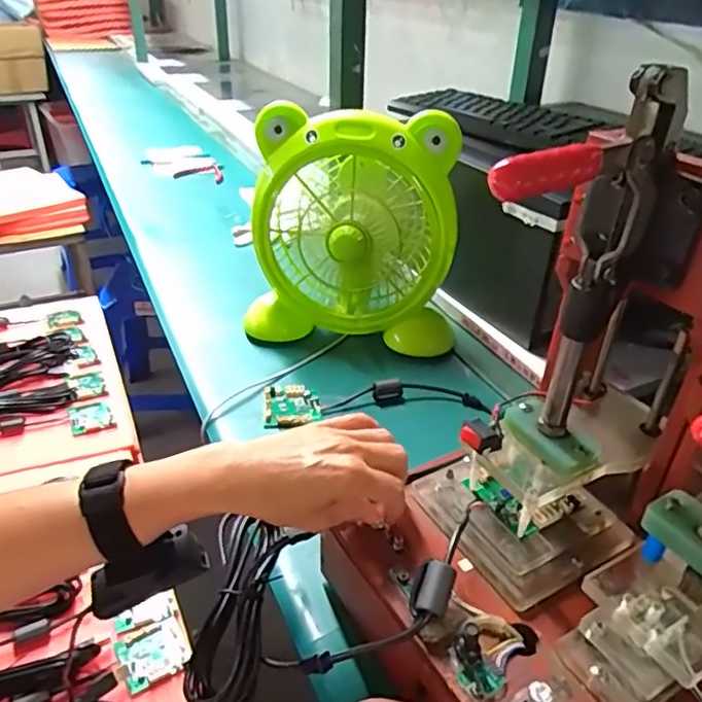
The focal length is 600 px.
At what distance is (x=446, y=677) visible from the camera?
32.5 cm

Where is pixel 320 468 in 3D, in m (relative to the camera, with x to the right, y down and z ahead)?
(-0.018, 0.071, 0.365)

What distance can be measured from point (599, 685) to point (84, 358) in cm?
88.5

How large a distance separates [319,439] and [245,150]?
4.485 feet

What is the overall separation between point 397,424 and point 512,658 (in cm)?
33.4

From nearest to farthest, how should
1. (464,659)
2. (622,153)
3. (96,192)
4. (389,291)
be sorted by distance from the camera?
(622,153) → (464,659) → (389,291) → (96,192)

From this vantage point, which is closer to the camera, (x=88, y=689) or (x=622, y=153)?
(x=622, y=153)

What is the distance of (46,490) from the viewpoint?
36.0 centimetres

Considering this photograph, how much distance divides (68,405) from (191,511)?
61.9cm

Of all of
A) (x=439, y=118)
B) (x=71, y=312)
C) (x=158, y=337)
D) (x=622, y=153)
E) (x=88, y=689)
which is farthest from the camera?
(x=158, y=337)

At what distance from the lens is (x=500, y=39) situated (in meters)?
1.353

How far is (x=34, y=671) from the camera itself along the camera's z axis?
0.536 m

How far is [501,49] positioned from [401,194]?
83.4 centimetres

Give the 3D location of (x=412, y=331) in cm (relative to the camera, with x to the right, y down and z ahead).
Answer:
(7.6, -2.4, 74.8)

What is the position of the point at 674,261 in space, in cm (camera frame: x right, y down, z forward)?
(17.0, -4.7, 31.7)

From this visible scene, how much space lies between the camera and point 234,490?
358mm

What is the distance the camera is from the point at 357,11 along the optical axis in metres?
0.857

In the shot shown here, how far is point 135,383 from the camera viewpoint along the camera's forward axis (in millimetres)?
1956

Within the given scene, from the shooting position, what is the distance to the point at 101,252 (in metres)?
2.487

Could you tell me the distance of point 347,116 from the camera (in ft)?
2.118

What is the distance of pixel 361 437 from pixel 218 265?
0.748 m

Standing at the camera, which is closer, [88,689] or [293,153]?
[88,689]

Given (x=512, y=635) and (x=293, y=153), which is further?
(x=293, y=153)
